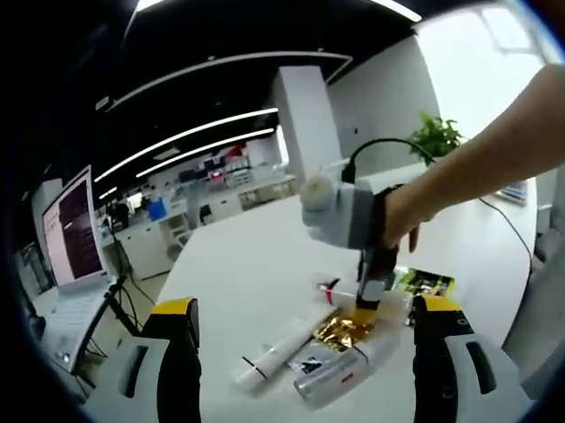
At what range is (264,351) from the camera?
0.189 metres

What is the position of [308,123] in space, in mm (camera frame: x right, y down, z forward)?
(350, -1266, 2508)

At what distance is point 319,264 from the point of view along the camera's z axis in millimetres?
400

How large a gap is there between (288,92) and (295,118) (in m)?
0.416

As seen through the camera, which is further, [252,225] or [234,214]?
[234,214]

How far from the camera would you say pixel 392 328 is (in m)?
0.170

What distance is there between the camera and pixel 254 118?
476.1 centimetres

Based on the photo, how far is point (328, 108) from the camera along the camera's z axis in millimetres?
2510

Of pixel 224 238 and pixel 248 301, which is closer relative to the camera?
pixel 248 301

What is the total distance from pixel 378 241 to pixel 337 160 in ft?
9.248

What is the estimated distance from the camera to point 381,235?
16.3 centimetres

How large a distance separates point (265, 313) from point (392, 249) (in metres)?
0.237

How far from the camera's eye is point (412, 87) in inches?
62.12

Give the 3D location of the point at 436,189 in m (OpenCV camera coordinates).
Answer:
(0.138, -0.022, 0.130)

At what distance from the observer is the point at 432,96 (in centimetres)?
140.4

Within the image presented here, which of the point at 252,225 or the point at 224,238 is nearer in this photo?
the point at 224,238

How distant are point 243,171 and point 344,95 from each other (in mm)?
2140
